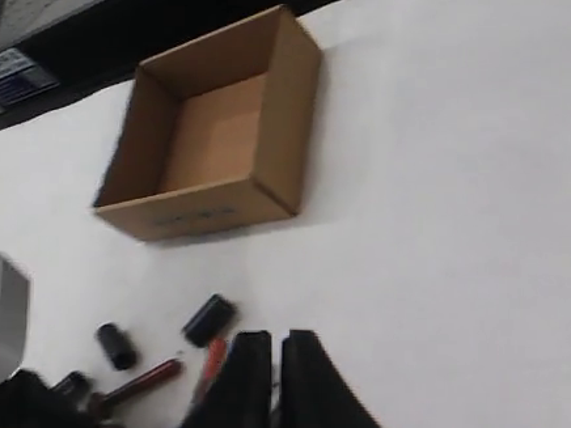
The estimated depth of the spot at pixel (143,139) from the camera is 524 mm.
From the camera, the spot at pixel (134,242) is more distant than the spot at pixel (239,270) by 84 mm.
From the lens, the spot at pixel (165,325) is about 441 mm away.
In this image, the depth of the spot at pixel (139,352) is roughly 444 mm.
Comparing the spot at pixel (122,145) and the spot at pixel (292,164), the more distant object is the spot at pixel (122,145).
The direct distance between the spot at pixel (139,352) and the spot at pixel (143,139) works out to 178 mm.
